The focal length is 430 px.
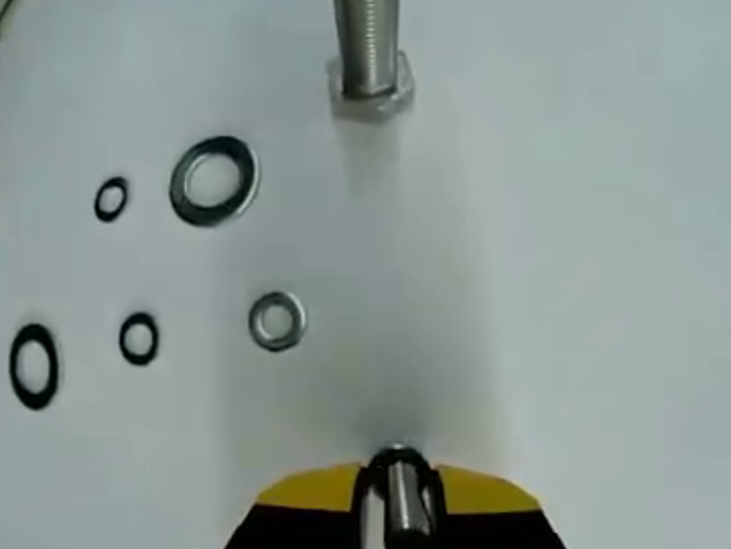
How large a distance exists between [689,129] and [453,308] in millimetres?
145

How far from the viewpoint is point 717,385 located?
0.13 metres

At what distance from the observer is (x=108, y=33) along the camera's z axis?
0.17 metres

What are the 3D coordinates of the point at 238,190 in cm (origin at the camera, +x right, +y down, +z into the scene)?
(-4.6, -3.1, 15.0)

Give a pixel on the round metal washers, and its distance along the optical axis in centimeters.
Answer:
[212, 179], 15.1 centimeters

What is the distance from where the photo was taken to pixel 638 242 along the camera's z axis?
5.54 inches

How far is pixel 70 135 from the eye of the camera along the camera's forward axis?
16.2 cm

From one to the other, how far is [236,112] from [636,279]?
0.17 meters

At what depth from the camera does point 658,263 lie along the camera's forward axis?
0.455 ft

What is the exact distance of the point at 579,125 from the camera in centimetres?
15.1

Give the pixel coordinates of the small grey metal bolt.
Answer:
(405, 501)

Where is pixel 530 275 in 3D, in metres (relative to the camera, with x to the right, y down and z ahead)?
(0.057, 0.000, 0.140)

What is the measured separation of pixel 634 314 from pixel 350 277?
0.342ft

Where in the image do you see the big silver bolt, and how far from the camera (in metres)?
(366, 21), 0.109 metres

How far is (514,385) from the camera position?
13.3cm

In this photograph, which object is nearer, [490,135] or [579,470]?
[579,470]

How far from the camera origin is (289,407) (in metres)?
0.13

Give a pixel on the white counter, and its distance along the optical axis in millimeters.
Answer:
(632,190), 145 millimeters

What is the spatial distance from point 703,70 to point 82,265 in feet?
1.03
